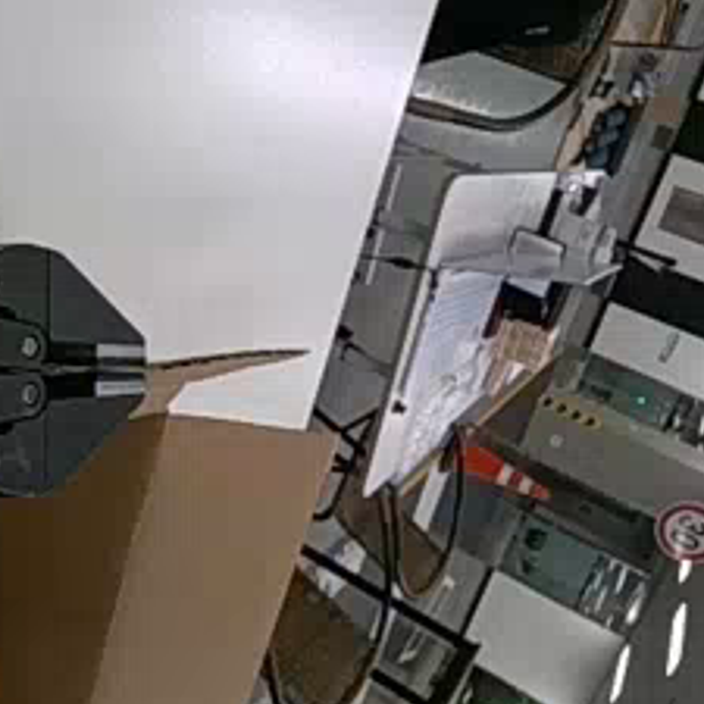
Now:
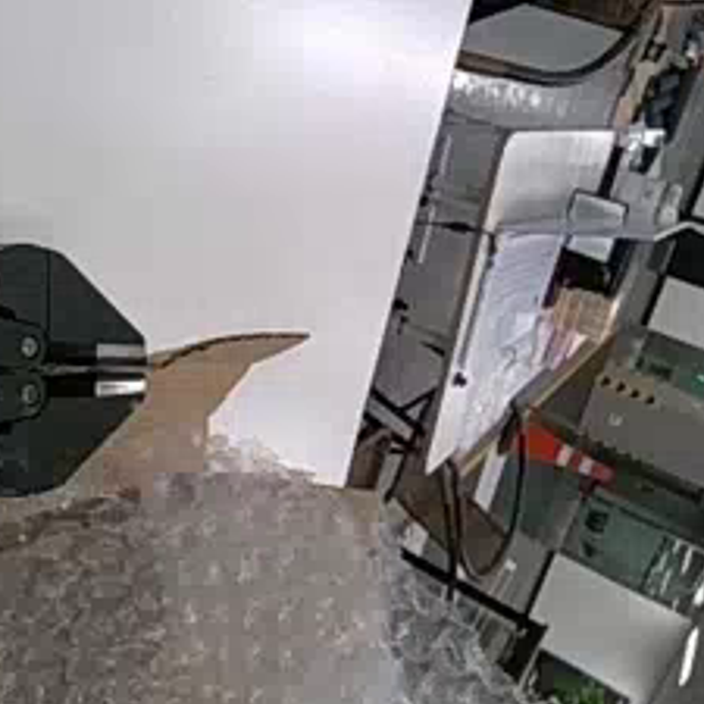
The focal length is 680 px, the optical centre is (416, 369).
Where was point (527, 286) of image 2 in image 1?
[466, 319]
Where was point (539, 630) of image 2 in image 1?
[472, 649]
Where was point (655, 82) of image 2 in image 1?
[602, 118]
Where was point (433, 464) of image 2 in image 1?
[371, 486]
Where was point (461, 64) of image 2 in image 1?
[411, 107]
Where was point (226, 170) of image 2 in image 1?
[179, 235]
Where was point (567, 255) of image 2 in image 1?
[508, 288]
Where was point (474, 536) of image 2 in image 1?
[411, 555]
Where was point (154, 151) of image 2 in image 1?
[113, 223]
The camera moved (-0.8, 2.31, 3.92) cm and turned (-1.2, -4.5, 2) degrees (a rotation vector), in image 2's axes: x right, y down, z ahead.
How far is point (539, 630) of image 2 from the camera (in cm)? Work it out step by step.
Match in image 1: (472, 649)
Lens distortion: small
Corrected for the turn = (472, 649) rotated by (1.2, 4.5, -2) degrees = (535, 632)
Disparity in x = 535 - 539 = -4 px, too small to triangulate
Depth by eye: about 214.8 cm
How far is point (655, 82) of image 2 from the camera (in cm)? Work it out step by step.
Match in image 1: (602, 118)
Lens distortion: small
Corrected for the turn = (602, 118) rotated by (1.2, 4.5, -2) degrees = (653, 88)
Disparity in y = 88 - 82 = 6 px, too small to triangulate
Depth by eye: about 465.0 cm
